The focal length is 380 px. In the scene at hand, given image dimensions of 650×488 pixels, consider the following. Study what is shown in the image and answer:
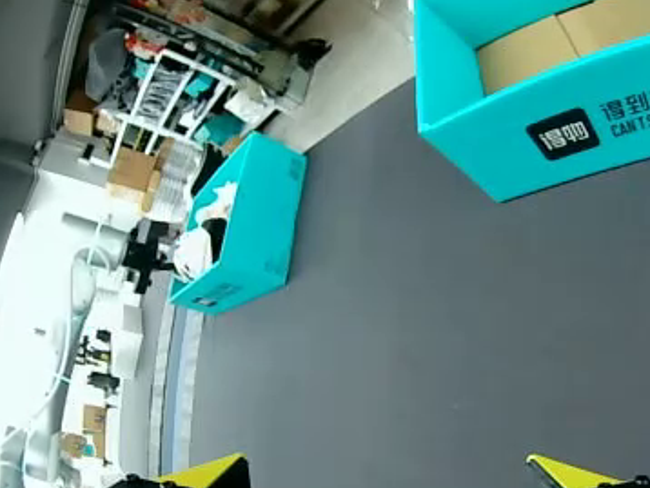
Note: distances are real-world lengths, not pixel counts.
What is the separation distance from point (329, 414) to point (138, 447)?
159.9 cm

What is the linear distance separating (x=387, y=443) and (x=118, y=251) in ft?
2.338

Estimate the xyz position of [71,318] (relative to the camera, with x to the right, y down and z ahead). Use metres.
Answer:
(-0.594, 0.132, 0.732)

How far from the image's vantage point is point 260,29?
10.911 feet

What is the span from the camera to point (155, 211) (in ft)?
9.333

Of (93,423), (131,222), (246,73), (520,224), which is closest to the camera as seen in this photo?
(520,224)

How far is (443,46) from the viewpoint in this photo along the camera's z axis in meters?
0.430

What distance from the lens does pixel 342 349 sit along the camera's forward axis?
0.520 m

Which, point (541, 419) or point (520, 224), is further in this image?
point (520, 224)

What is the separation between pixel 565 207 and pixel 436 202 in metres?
0.175

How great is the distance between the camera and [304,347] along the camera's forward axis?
596 millimetres

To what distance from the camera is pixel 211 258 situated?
0.709 m

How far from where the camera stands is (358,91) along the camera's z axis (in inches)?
100.69

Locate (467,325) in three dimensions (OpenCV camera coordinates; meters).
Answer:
(0.148, 0.083, 0.370)

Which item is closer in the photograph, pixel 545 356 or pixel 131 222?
pixel 545 356

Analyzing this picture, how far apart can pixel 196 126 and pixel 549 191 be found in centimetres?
404.1

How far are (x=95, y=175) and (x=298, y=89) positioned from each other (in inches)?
123.94

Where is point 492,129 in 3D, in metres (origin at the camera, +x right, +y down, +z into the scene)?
(0.138, -0.104, 0.297)

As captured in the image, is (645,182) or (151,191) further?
(151,191)

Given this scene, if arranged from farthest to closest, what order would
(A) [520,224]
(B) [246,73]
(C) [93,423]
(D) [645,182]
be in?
1. (C) [93,423]
2. (B) [246,73]
3. (A) [520,224]
4. (D) [645,182]

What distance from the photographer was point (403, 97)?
0.626 m

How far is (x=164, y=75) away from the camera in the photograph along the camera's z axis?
3198 millimetres

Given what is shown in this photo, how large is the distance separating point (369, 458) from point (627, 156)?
1.461ft
